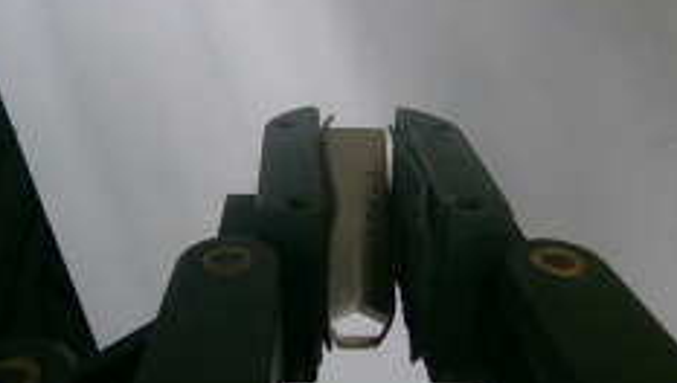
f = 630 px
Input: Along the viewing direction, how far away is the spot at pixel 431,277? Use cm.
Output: 8.0
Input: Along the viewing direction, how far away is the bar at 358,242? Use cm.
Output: 9.4
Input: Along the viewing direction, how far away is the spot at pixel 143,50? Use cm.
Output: 22.6
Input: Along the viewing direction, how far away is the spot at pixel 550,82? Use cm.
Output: 21.8
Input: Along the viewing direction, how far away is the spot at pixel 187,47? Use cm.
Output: 22.5
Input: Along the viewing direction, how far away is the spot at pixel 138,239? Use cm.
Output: 23.5
